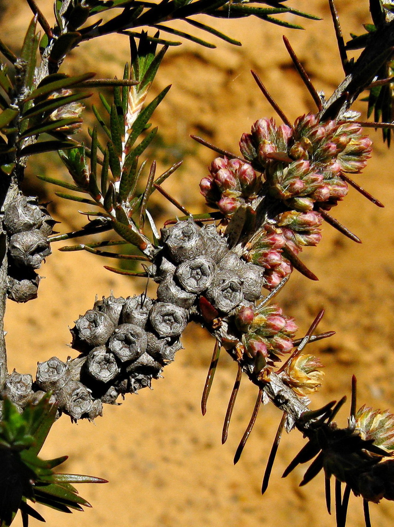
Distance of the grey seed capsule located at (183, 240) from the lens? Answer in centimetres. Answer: 6.5 centimetres
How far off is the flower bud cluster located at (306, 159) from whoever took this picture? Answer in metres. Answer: 0.070 metres
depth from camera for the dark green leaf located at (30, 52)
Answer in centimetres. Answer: 5.6 centimetres
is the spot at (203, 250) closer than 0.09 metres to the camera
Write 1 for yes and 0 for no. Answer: 1
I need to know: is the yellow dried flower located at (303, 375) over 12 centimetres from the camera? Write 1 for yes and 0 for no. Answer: 0
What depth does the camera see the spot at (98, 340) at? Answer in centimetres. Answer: 6.6 centimetres
